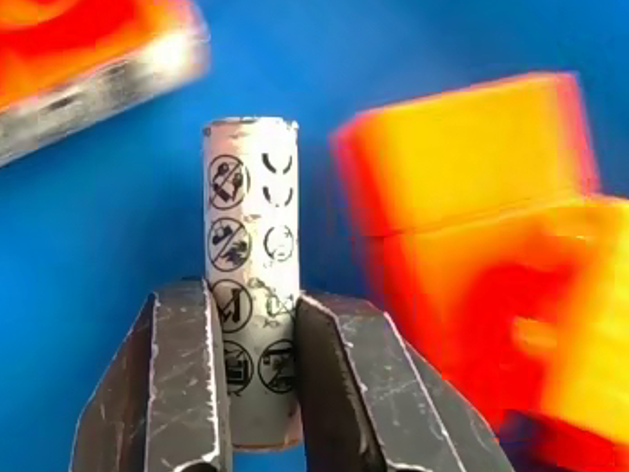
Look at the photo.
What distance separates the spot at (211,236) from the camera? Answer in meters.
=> About 0.101 meters
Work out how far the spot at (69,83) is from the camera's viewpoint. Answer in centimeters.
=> About 10.7 centimeters
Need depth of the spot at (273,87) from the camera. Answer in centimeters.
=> About 12.6 centimeters
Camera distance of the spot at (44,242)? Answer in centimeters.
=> About 11.5 centimeters
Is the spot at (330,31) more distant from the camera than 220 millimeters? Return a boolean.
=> False
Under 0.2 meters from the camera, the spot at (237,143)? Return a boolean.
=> True
